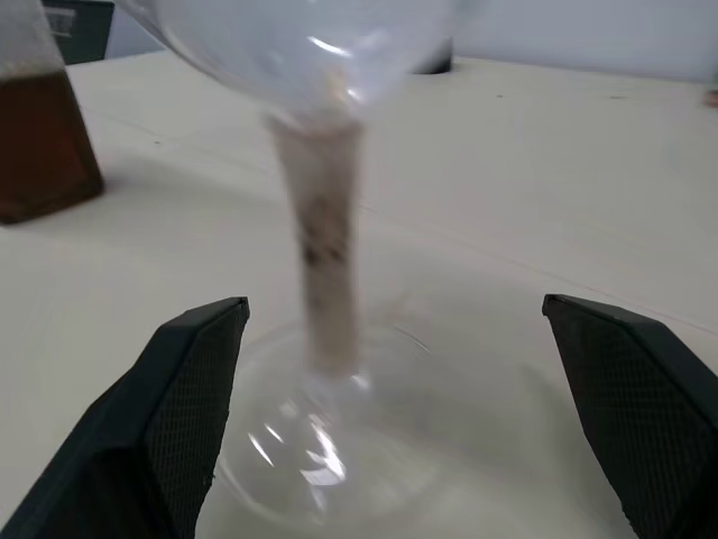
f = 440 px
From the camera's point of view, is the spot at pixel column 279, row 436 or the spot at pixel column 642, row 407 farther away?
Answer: The spot at pixel column 279, row 436.
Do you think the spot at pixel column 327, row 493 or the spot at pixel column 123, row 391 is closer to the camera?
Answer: The spot at pixel column 123, row 391.
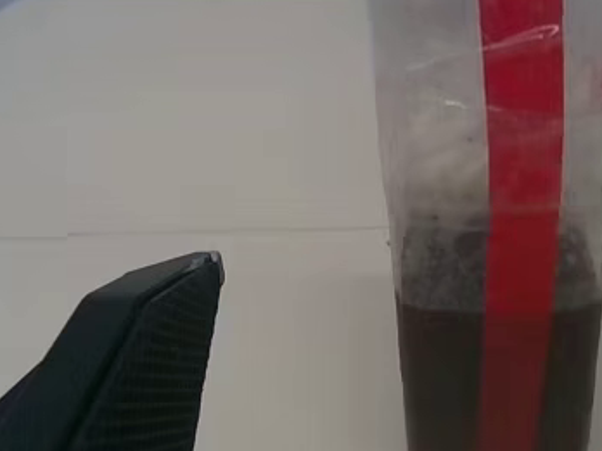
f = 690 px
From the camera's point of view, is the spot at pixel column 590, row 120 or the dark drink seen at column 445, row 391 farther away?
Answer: The dark drink seen at column 445, row 391.
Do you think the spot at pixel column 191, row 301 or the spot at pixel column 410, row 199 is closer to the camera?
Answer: The spot at pixel column 191, row 301.
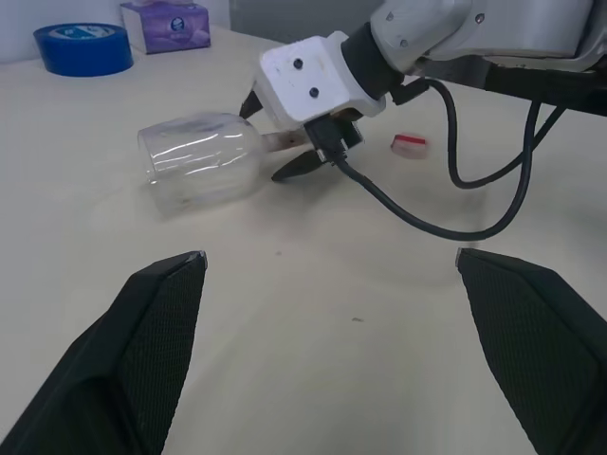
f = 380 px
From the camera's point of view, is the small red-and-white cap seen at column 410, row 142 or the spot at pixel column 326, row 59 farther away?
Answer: The small red-and-white cap seen at column 410, row 142.
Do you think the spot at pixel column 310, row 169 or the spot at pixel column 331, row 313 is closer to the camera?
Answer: The spot at pixel column 331, row 313.
